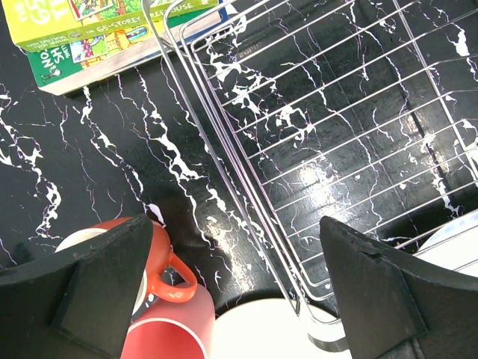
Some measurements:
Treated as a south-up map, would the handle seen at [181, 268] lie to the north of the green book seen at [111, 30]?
yes
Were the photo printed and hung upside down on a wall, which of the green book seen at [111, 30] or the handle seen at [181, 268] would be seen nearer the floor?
the green book
